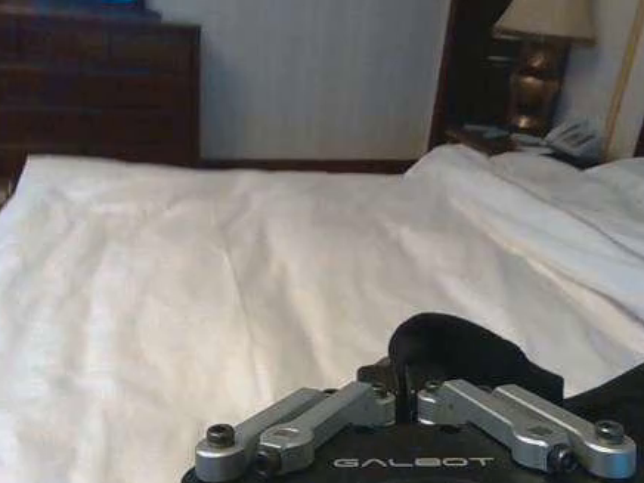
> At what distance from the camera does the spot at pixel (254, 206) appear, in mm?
About 1333 mm
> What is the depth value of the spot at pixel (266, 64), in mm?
About 3386 mm
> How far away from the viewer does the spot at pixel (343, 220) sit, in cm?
About 128.7 cm
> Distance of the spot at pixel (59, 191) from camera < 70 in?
Yes
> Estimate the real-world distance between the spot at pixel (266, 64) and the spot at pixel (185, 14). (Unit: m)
About 0.508 m
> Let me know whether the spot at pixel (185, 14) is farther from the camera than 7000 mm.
No
